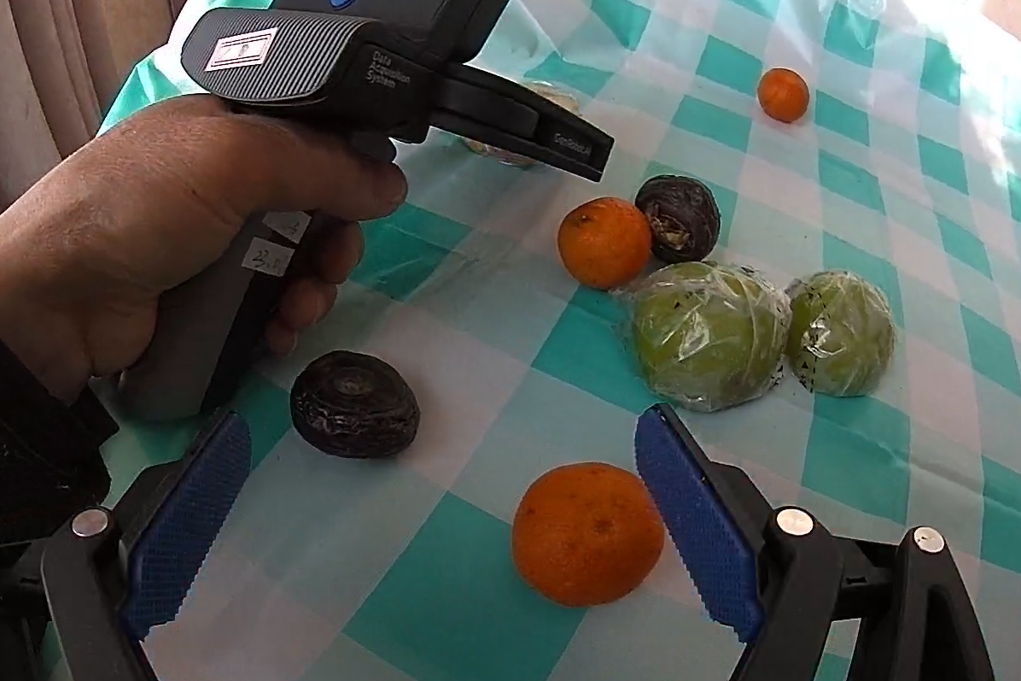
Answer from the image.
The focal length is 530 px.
Shove the dark round fruit seen at x=353, y=406 away from the orange seen at x=604, y=236: does it go right or left in this picture? Left.
If the dark round fruit seen at x=353, y=406 and the orange seen at x=604, y=236 traded places, would the dark round fruit seen at x=353, y=406 then be on the right or left of the orange seen at x=604, y=236 in the photo? Right.
Cropping slivers off the image's upper edge, which object is lost sooner, the orange seen at x=604, y=236 or the dark round fruit seen at x=353, y=406? The orange.
